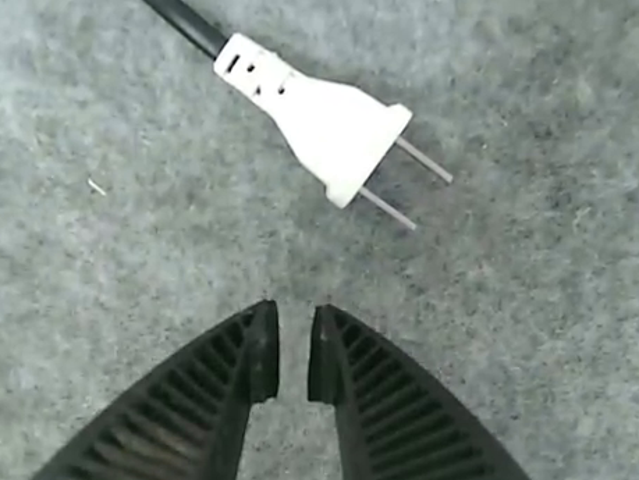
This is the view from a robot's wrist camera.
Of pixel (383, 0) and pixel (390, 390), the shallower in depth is pixel (390, 390).
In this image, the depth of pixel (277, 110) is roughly 5.0 inches.
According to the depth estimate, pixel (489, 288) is 5.7 inches from the camera.
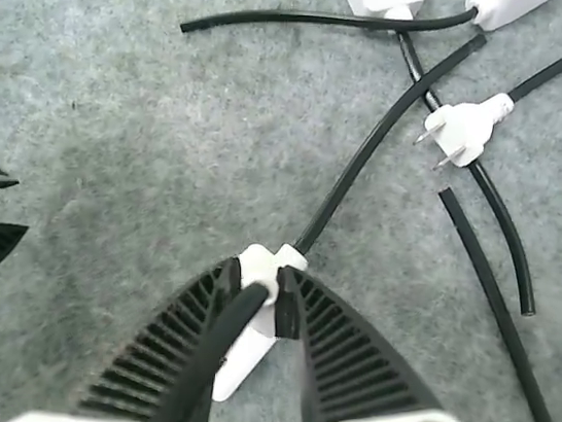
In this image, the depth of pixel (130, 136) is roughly 8.0 inches.
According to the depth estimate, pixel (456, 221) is 7.8 inches from the camera.
